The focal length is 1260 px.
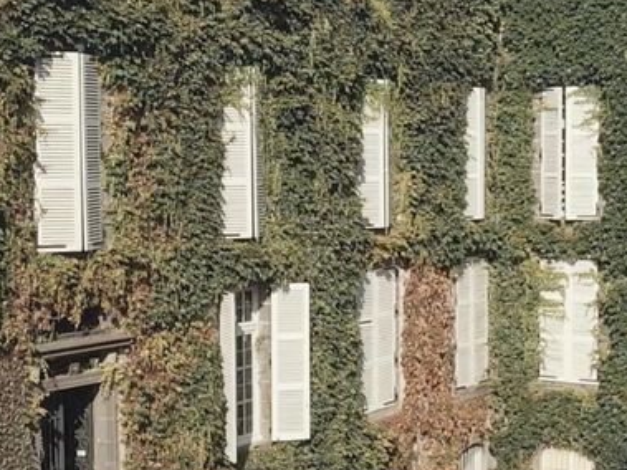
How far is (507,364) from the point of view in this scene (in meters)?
21.1

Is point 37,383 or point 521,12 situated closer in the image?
point 37,383

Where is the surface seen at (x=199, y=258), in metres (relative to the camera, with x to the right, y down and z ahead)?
(-1.39, 0.29, 15.34)

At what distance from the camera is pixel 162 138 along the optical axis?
48.8 ft

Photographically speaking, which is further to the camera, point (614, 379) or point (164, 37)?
point (614, 379)

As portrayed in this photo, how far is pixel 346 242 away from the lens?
17.6m

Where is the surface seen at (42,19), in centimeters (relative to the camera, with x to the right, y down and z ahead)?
(-289, -230, 1340)

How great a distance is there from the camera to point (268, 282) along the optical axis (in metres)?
16.6

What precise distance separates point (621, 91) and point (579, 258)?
278 cm

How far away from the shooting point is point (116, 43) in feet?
46.8

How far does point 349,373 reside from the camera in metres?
17.7

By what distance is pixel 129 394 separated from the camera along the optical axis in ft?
48.8

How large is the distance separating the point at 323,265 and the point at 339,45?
305cm

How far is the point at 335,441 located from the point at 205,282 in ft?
11.3

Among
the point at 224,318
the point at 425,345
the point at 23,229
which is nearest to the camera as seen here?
the point at 23,229

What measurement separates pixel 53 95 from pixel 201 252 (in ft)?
9.14

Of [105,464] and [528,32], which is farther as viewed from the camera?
[528,32]

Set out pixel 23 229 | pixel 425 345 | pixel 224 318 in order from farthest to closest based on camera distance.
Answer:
1. pixel 425 345
2. pixel 224 318
3. pixel 23 229

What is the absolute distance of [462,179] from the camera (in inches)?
784

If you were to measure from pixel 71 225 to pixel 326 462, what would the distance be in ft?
18.2

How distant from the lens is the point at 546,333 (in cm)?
2106

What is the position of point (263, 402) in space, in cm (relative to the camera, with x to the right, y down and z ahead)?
(-67, 225, 1689)

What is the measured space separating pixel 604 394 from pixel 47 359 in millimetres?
10055
